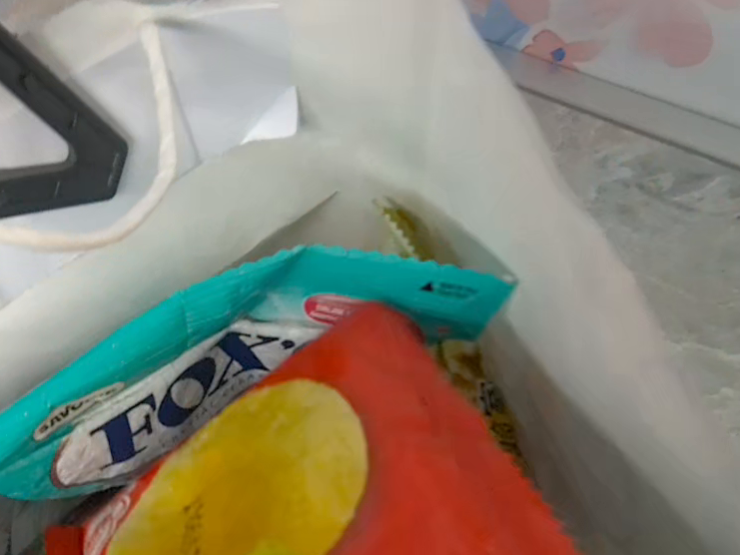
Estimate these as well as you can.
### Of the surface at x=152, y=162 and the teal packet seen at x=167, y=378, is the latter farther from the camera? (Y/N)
N

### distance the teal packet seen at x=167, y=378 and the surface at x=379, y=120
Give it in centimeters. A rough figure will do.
Going straight from the teal packet seen at x=167, y=378 to the surface at x=379, y=120 covers 8 centimeters.

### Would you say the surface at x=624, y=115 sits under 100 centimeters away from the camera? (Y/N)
Y

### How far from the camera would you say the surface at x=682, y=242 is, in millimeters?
The z-distance from the camera to the surface at x=682, y=242 is 430 millimeters.

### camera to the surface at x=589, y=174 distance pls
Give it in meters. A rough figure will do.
Seen from the camera, the surface at x=589, y=174 lies at a depth of 0.45 meters.

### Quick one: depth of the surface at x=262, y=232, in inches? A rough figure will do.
The camera is separated from the surface at x=262, y=232 by 8 inches.

